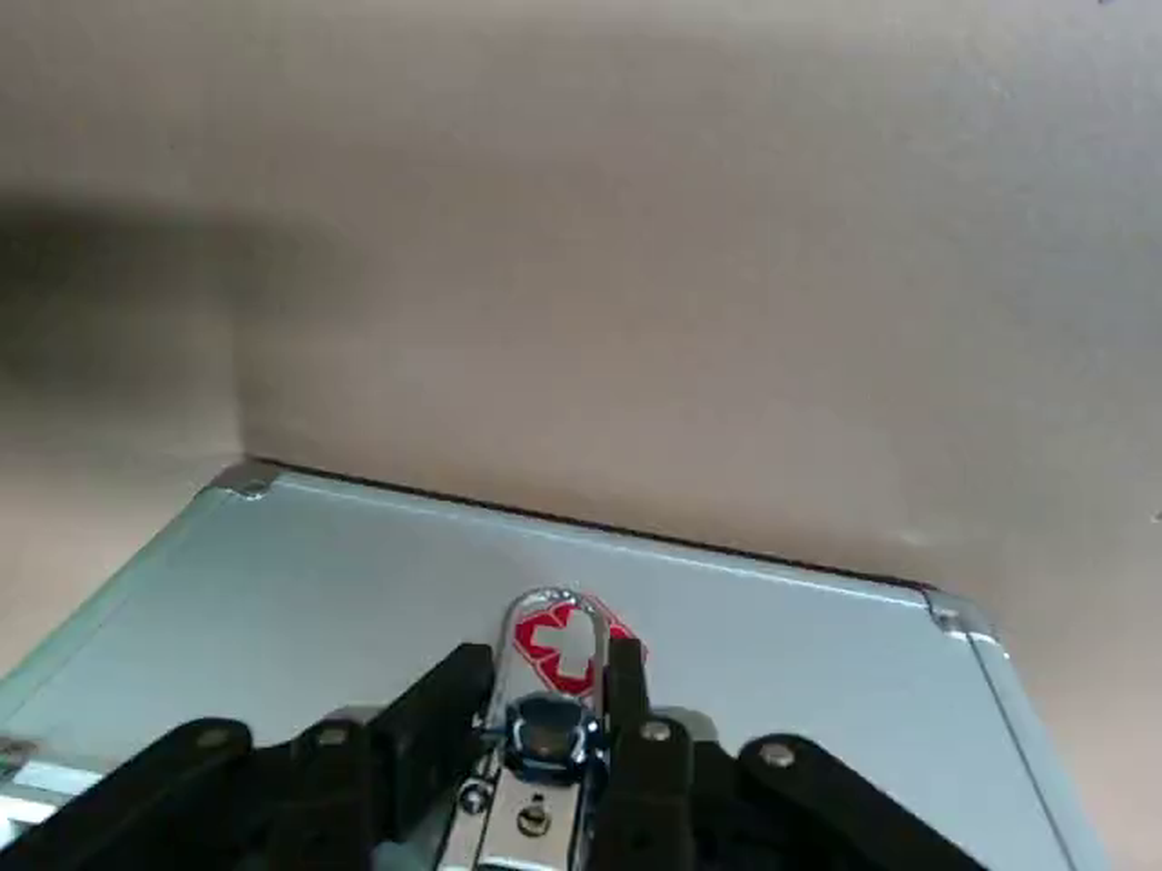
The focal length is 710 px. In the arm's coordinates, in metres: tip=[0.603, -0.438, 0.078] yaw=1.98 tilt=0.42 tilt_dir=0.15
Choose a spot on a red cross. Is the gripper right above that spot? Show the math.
Red cross: at (563, 645)
Spot straight below the gripper: (546, 673)
Error right in the image: about 0.001 m
Error up in the image: about -0.007 m (measured parallel to the ground, though from here the point appears above the landing spot)
Image right, in the arm's axes = (cos(yaw), sin(yaw)) = (cos(1.98), sin(1.98)) = (-0.398, 0.917)
Image up, in the arm's axes = (-sin(yaw), cos(yaw)) = (-0.917, -0.398)
Move = error right * image right + error up * image up = 0.001 * (-0.398, 0.917) + (-0.007) * (-0.917, -0.398) = (0.006, 0.004) m
Target = tip + move = (0.603, -0.438) + (0.006, 0.004) = (0.609, -0.434) m
Length of the move = sqrt(0.006^2 + 0.004^2) = 0.007 m
Lined up (within 0.02 m)? 0.007 < 0.02, so yes
